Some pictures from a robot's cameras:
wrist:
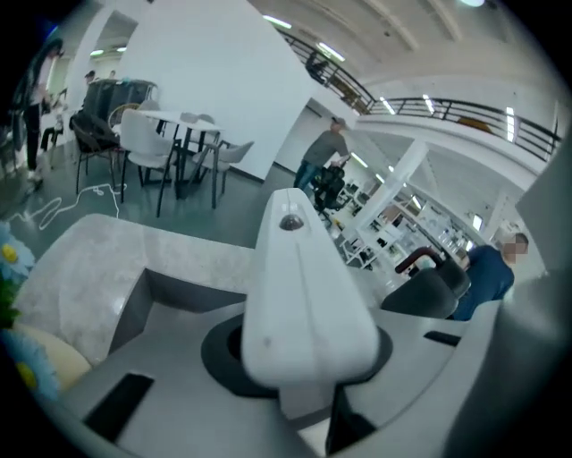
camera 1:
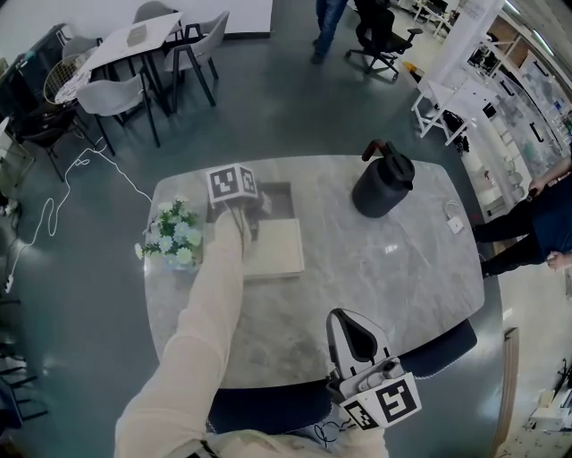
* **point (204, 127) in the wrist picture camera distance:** 0.93 m.
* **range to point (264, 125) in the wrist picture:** 1.96 m.
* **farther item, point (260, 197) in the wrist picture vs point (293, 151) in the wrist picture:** Point (293, 151) in the wrist picture.
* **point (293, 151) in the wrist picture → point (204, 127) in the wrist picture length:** 4.02 m.
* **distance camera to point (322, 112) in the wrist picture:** 3.38 m.
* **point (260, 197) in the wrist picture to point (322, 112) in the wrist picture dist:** 3.68 m.
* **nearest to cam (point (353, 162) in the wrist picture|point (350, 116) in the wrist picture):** Point (350, 116) in the wrist picture.
